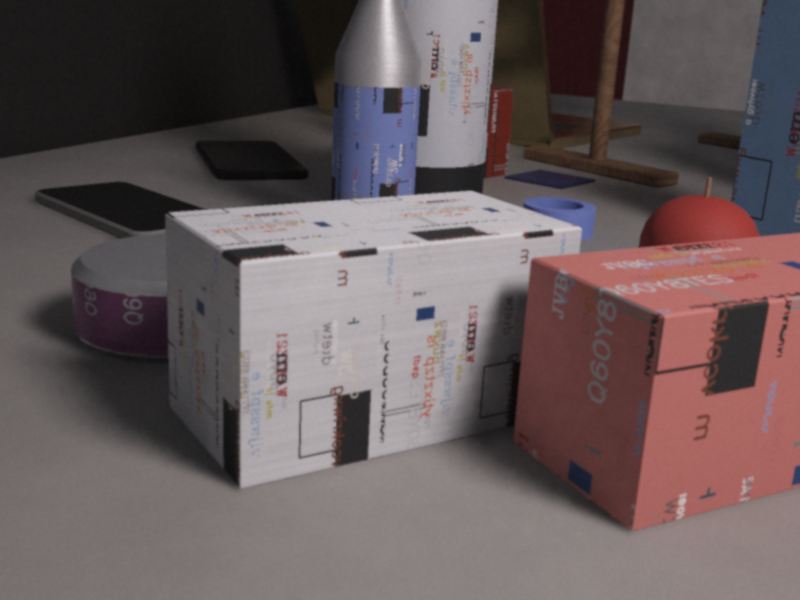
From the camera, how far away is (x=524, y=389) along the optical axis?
32.4 cm

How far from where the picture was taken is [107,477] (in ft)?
0.975

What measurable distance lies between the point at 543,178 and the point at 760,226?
0.248 meters

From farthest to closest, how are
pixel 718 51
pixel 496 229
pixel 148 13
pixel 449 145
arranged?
pixel 718 51 > pixel 148 13 > pixel 449 145 > pixel 496 229

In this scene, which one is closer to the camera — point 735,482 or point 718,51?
point 735,482

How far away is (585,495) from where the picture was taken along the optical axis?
300 millimetres

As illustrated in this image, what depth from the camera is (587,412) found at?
295mm

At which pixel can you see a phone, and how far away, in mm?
[249, 160], 806 mm

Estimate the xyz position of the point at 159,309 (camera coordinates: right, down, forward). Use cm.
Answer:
(-9.5, 0.4, 37.7)

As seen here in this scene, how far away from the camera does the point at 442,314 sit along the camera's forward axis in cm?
31.5

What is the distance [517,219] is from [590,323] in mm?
66

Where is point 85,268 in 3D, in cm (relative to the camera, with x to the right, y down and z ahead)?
(-12.9, -1.3, 39.1)

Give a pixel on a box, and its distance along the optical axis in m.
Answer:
[348, 326], 0.297 m

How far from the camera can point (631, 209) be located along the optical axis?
0.733 metres

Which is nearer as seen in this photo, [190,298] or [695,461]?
[695,461]

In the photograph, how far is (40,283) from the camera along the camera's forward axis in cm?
48.1

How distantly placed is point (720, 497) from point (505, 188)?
20.33 inches

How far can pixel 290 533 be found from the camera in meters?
0.272

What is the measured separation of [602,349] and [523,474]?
0.179 ft
